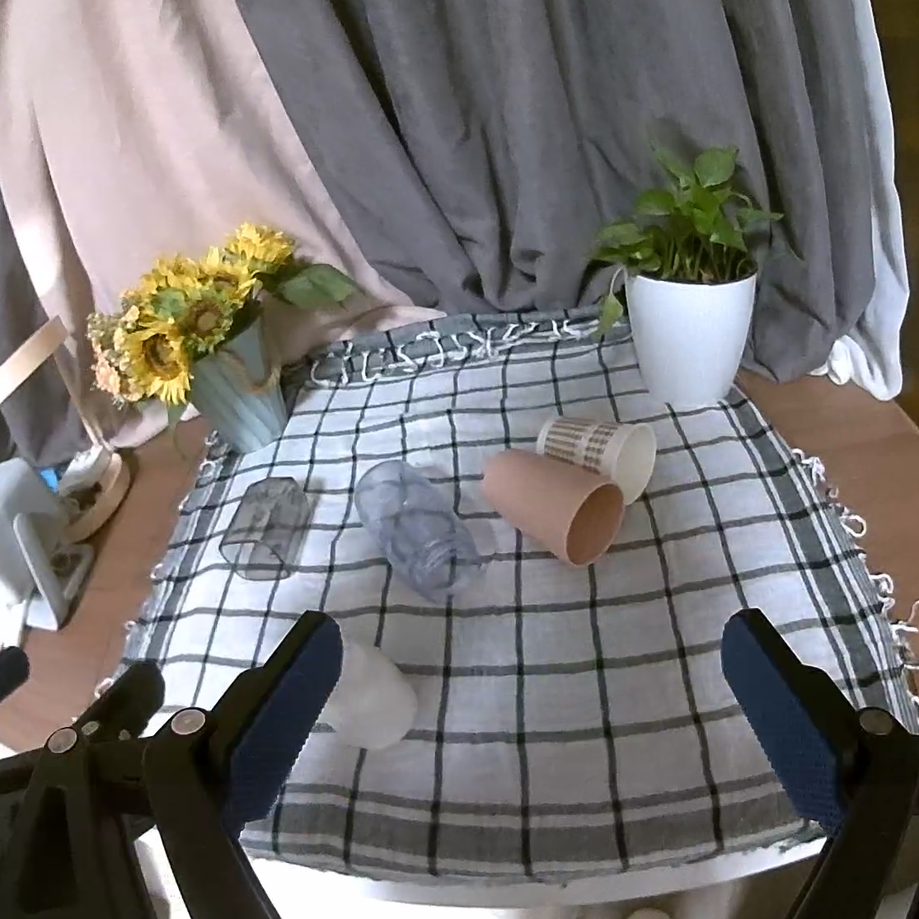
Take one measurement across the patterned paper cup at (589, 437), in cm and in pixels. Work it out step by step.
Real span ~ 10.1 cm
Endpoints: (556, 417), (652, 474)
Apparent span = sqrt((652 - 556)**2 + (474 - 417)**2) = 112 px
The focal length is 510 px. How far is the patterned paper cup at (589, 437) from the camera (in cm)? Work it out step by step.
Distance from the camera = focal length * real span / apparent span = 510 * 10.1 / 112 = 46.0 cm
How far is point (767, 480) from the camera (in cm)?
44.2
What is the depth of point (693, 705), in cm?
30.7
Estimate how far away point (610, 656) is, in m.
0.346
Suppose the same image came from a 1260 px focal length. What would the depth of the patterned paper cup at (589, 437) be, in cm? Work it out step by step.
Distance from the camera = focal length * real span / apparent span = 1260 * 10.1 / 112 = 113.6 cm
